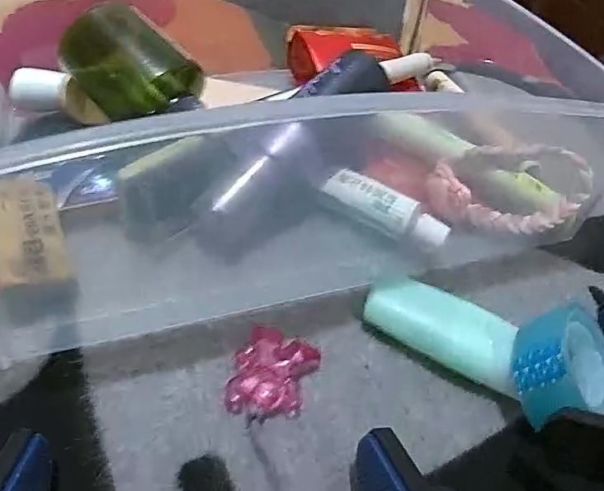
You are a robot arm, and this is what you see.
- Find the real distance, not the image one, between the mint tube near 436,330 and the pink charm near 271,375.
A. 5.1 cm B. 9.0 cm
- A.
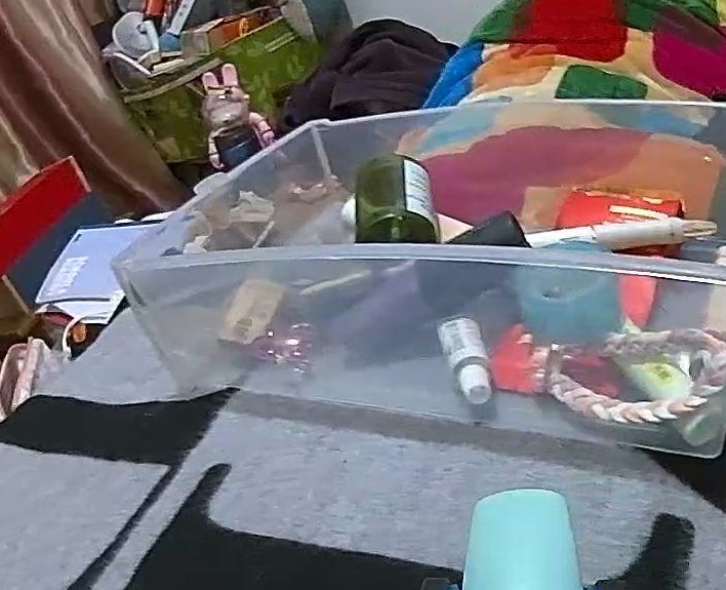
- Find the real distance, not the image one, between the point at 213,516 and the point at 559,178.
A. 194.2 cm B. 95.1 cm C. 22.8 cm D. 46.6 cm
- C.
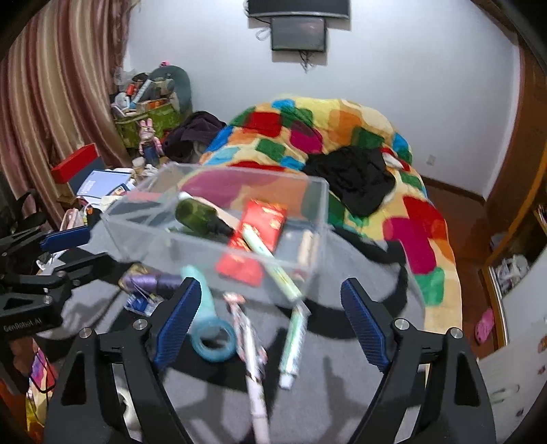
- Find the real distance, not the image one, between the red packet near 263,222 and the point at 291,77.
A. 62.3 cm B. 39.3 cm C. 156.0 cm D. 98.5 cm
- C.
